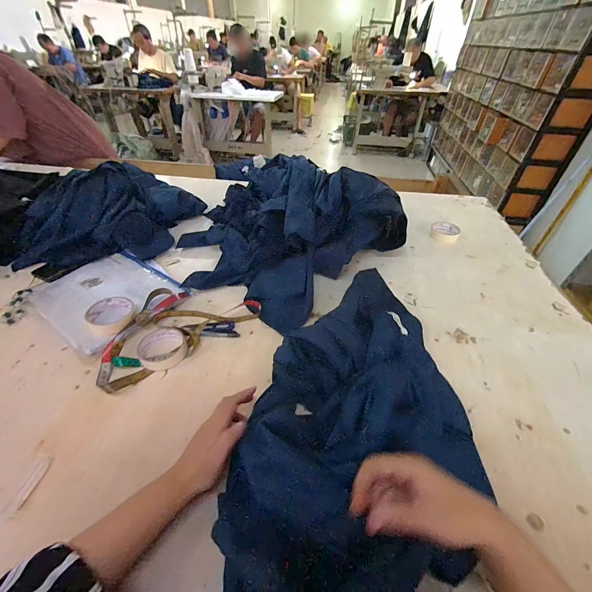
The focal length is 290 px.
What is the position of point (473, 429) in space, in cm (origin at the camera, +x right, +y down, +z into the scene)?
(27.3, 20.4, 43.9)

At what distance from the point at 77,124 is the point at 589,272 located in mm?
2751

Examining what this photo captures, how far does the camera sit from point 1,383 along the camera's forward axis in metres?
0.49

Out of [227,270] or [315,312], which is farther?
[227,270]

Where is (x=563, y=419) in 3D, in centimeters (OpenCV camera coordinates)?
(41.9, 19.3, 44.9)

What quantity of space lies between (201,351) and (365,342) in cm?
30.3

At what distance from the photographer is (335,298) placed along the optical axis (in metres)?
0.67

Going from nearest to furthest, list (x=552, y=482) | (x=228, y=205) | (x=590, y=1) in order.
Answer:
(x=552, y=482), (x=228, y=205), (x=590, y=1)

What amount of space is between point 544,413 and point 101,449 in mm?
678

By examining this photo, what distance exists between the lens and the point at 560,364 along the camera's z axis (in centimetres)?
52.7

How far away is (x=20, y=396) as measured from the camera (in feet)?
1.56

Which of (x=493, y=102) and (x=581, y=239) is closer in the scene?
(x=581, y=239)

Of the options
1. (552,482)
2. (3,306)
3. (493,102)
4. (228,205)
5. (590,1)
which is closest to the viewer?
(552,482)

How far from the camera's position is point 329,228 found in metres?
0.69

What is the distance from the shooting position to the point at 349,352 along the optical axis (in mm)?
474

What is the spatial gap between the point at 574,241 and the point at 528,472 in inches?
68.73

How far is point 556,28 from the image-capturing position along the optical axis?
1.57 m

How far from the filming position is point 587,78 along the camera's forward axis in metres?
1.46

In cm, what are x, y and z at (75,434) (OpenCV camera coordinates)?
(-32.9, 20.7, 42.8)

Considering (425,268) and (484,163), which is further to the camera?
(484,163)

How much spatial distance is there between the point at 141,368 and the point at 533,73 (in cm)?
253.7

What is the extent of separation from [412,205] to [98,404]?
1.04 metres

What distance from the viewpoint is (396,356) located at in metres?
0.48
